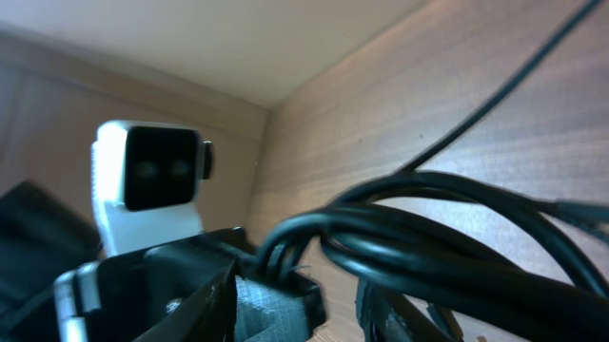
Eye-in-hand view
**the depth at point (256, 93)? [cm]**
around 90.2 cm

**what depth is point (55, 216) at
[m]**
around 0.186 m

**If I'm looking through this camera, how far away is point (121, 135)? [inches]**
around 5.5 in

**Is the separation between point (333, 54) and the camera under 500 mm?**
no

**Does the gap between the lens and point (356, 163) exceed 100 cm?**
no

